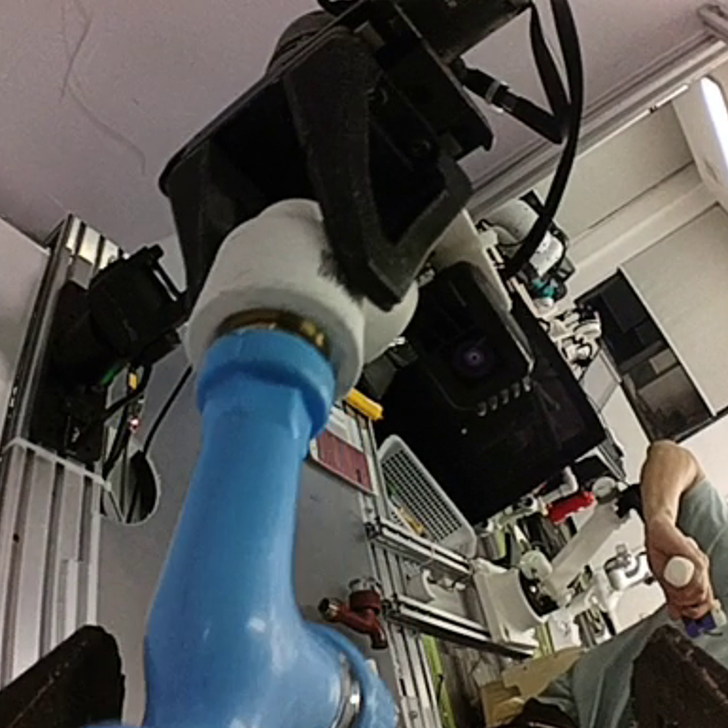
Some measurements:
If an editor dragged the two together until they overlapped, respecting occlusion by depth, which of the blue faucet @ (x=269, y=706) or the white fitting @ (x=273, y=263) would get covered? the white fitting
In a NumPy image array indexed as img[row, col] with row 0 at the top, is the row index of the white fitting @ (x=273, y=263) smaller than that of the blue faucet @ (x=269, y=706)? yes
